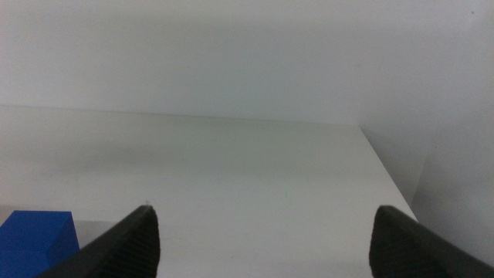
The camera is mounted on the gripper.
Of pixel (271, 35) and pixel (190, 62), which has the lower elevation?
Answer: pixel (190, 62)
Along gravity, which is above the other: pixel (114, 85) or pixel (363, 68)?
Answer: pixel (363, 68)
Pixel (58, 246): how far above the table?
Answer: 4.3 centimetres
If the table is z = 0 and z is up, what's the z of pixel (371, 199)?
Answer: 0.0 centimetres
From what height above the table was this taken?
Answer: 25.8 centimetres
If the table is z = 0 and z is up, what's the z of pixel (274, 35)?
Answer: 15.9 centimetres
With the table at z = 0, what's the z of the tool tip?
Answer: 17.7 centimetres
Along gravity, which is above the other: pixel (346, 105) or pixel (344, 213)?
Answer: pixel (346, 105)
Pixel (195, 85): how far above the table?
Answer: 6.4 centimetres
